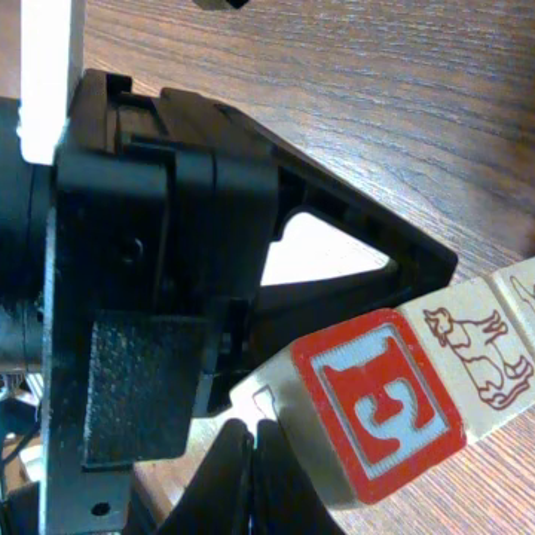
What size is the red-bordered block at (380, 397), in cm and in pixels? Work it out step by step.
Physical size ≈ 3.1 cm
Edges: (344, 322), (417, 475)
Apparent size = sqrt((417 - 344)^2 + (475 - 322)^2) = 170 px
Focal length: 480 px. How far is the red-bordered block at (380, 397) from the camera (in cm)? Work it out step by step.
Distance = focal length * physical size / apparent size = 480 * 3.1 / 170 = 8.8 cm
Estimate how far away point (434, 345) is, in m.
0.10
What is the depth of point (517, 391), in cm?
10.9
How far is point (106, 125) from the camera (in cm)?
6.7
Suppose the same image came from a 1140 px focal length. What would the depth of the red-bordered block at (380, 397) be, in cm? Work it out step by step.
Distance = focal length * physical size / apparent size = 1140 * 3.1 / 170 = 20.8 cm
